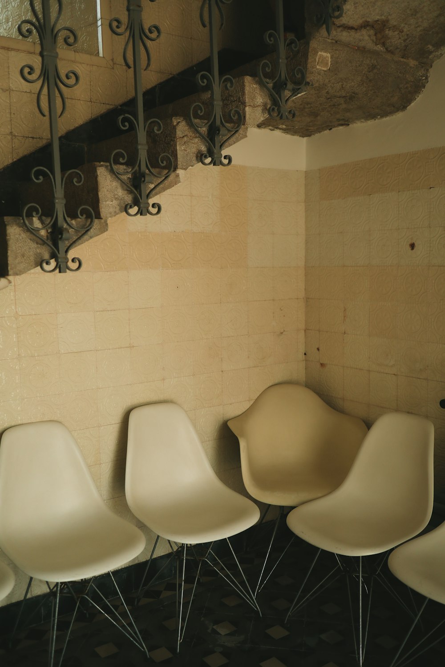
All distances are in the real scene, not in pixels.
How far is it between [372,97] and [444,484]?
78.6 inches

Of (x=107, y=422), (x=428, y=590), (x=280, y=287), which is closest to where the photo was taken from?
(x=428, y=590)

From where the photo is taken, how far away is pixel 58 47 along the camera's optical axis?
2984mm

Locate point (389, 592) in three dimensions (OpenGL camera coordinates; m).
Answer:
(0.85, -1.33, -3.05)

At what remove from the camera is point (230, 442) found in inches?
142

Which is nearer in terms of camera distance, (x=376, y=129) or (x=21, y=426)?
(x=21, y=426)

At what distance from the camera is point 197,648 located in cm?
269

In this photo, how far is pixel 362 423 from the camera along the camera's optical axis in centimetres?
344

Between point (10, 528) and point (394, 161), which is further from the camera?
point (394, 161)

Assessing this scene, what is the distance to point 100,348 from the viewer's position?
307 centimetres

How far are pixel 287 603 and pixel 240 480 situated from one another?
32.8 inches

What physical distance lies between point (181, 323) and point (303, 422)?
3.18ft

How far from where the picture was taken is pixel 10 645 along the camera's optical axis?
270cm

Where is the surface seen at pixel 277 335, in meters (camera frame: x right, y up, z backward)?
(0.35, -0.01, -3.78)

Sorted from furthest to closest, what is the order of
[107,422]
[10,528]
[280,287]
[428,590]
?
[280,287], [107,422], [10,528], [428,590]

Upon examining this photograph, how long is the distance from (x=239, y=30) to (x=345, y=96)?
3.96ft

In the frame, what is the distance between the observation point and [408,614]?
9.43 feet

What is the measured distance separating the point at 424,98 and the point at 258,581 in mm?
2658

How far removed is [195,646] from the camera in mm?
2703

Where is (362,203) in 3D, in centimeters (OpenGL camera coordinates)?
(81, 75, -346)

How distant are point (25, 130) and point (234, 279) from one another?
4.58ft

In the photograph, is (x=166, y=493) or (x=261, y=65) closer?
(x=261, y=65)

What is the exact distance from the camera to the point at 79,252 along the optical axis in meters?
2.95
